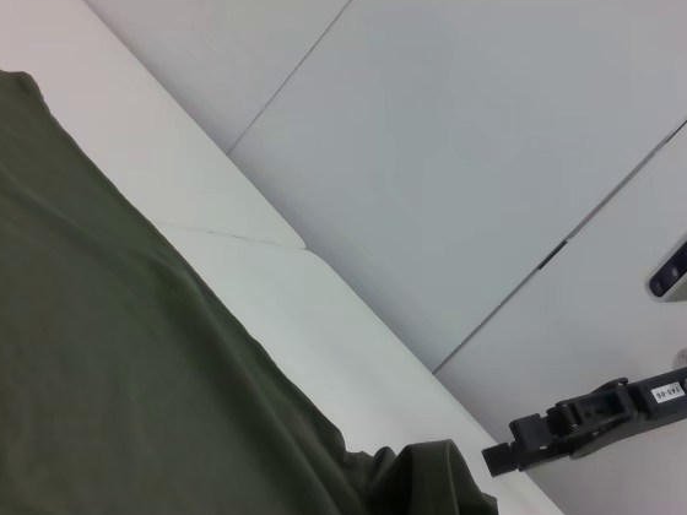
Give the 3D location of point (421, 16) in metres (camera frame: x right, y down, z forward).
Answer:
(0.093, -0.288, 0.895)

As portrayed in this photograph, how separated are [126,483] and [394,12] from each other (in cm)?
71.8

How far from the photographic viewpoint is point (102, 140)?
0.669 m

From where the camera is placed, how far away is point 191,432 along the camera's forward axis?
39.7cm

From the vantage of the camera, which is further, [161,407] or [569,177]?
[569,177]

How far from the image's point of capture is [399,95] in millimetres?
902

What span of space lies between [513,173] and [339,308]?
0.845 feet

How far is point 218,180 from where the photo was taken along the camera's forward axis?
83.3cm

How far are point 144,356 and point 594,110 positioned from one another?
1.936 ft

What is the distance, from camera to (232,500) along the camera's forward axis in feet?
1.232

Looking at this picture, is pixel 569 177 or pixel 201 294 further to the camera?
pixel 569 177

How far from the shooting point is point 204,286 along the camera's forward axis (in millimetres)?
546

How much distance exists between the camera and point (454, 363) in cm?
86.5

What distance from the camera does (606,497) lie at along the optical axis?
2.613 feet

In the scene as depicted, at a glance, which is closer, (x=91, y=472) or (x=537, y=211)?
(x=91, y=472)

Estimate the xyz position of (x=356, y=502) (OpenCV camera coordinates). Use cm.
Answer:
(0.7, 14.0, 43.0)

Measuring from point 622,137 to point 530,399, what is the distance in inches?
11.78
